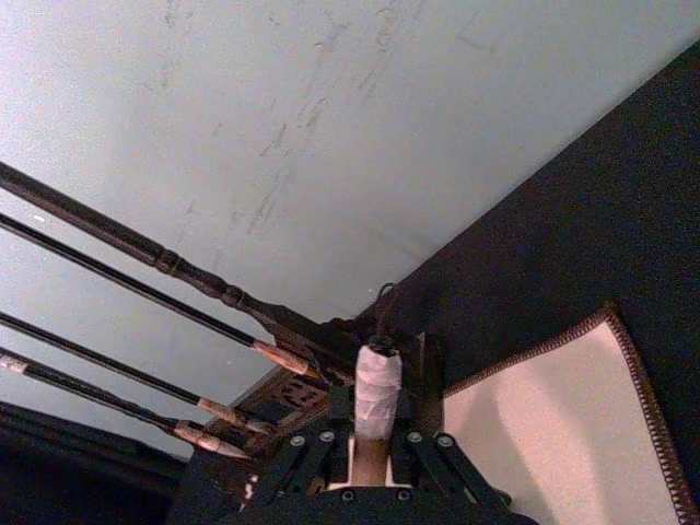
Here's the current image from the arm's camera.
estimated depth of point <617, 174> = 264 millimetres
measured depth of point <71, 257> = 233 millimetres
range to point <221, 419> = 388 millimetres
